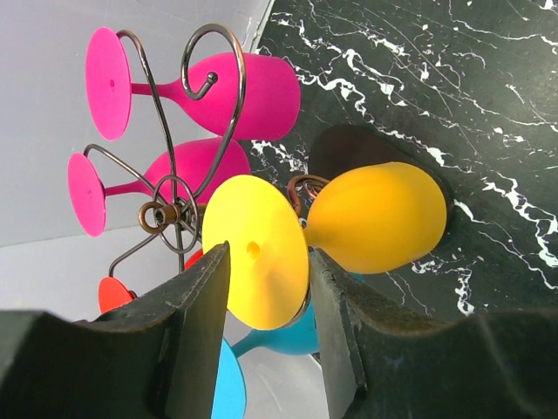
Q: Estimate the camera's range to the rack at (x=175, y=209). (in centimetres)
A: 23.7 centimeters
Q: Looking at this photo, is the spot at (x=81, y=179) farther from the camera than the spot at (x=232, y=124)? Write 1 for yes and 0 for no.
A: 1
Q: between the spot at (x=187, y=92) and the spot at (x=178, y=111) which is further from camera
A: the spot at (x=178, y=111)
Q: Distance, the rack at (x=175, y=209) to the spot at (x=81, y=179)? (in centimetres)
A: 12.4 centimeters
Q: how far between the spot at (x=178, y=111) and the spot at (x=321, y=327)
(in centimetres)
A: 57.1 centimeters
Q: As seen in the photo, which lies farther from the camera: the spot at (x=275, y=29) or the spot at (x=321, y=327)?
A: the spot at (x=275, y=29)
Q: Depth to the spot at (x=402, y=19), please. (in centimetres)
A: 42.7 centimeters
